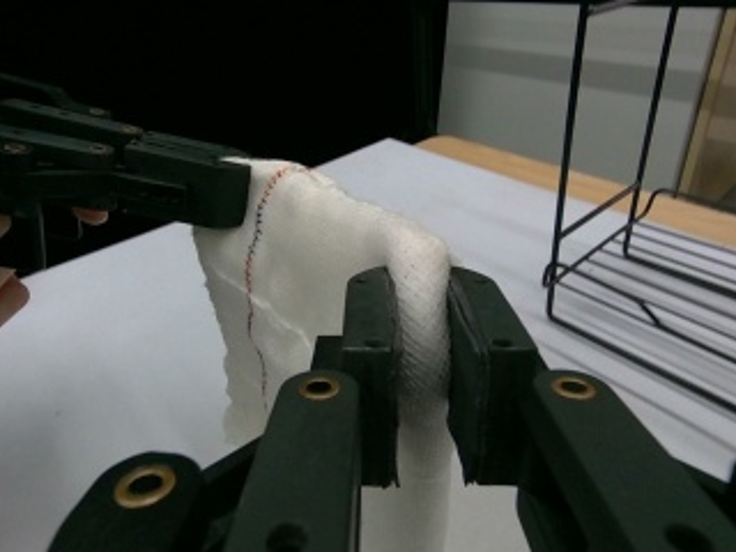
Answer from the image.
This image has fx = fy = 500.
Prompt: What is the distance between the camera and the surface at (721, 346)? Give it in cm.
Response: approximately 31.0 centimeters

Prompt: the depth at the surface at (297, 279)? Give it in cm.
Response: approximately 15.8 centimeters

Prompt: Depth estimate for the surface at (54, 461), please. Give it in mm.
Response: approximately 285 millimeters

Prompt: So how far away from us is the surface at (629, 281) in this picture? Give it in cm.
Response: approximately 37.2 centimeters

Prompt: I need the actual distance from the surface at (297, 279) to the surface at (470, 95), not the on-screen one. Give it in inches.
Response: approximately 67.4 inches

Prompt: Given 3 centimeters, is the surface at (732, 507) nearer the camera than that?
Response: no

